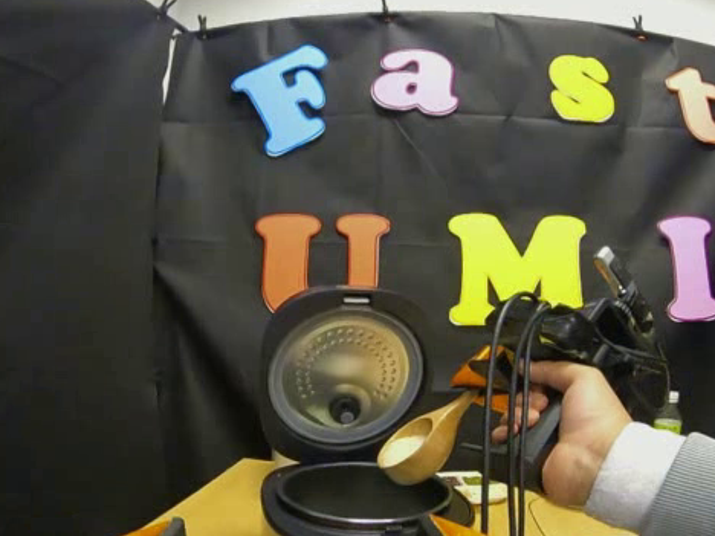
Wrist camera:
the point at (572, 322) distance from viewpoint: 0.357 m
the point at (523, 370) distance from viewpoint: 0.320 m
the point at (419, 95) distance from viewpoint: 1.204 m
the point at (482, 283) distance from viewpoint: 1.114 m
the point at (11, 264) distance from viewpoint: 0.778 m
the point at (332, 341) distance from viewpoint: 0.569 m
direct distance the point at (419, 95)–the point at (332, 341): 0.906 m
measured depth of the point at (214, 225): 1.164 m
